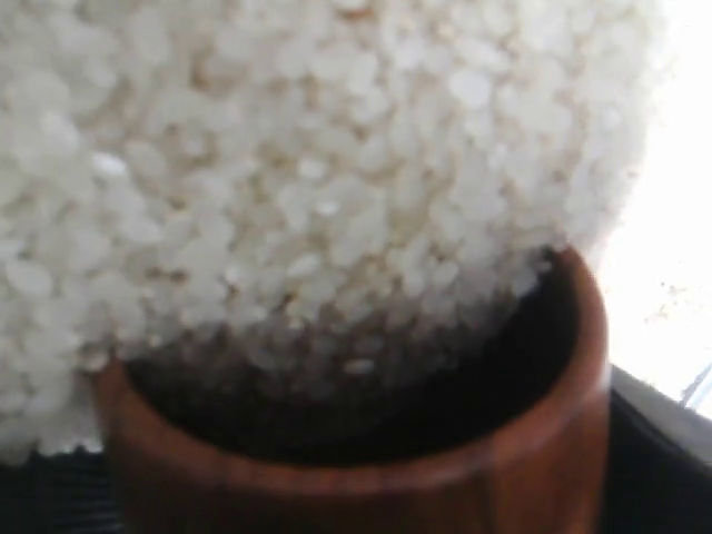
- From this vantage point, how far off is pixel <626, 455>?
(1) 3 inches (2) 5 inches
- (1) 3 inches
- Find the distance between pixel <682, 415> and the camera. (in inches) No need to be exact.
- 3 inches
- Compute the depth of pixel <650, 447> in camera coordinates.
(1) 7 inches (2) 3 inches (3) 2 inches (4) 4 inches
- (2) 3 inches
